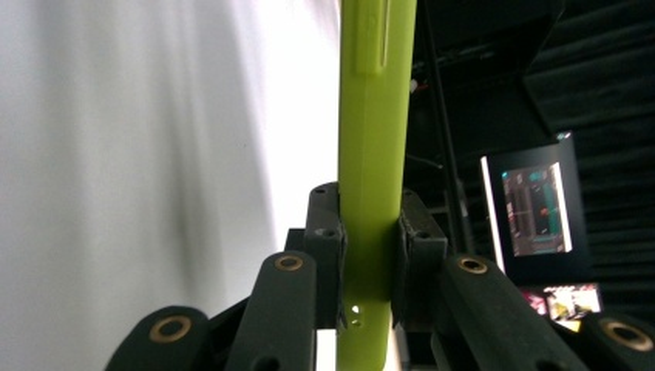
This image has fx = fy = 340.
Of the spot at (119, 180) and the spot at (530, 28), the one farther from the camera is the spot at (530, 28).
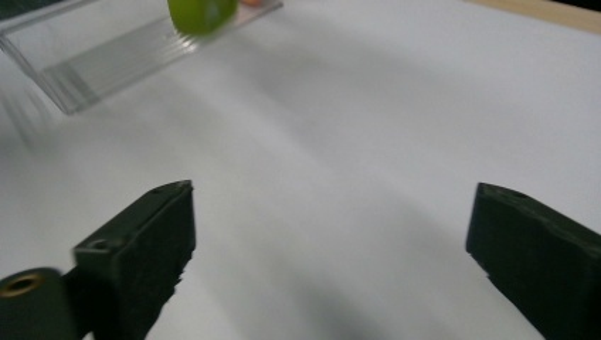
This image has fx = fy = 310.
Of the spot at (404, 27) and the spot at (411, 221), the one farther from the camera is the spot at (404, 27).
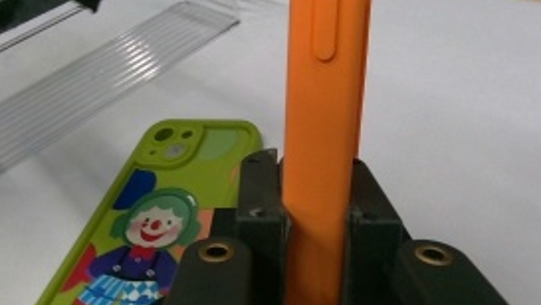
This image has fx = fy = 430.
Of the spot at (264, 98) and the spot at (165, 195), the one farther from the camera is the spot at (264, 98).
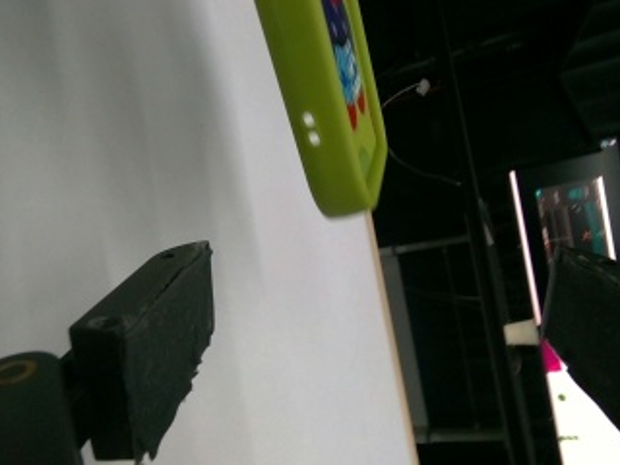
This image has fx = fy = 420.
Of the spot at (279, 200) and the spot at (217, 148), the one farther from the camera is the spot at (279, 200).
